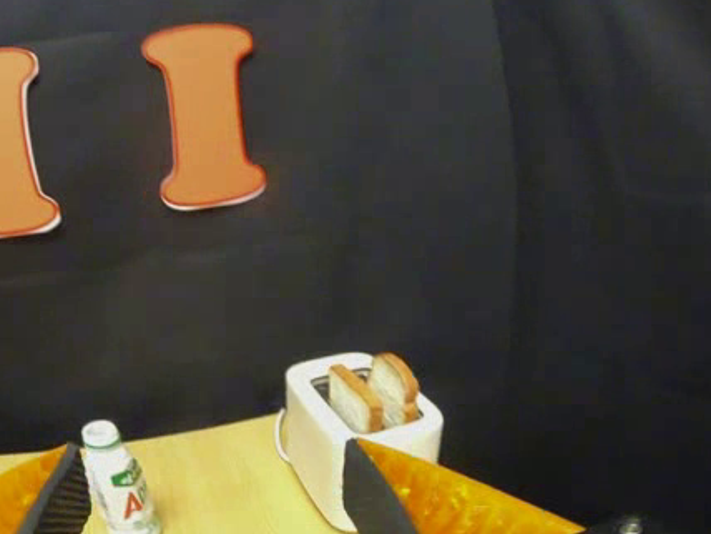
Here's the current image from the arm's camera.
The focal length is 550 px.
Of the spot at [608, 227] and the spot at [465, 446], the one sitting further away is the spot at [465, 446].
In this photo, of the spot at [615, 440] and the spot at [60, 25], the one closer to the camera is the spot at [60, 25].
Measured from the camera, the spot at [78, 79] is 62 centimeters away.
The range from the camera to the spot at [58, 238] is 66 centimeters.
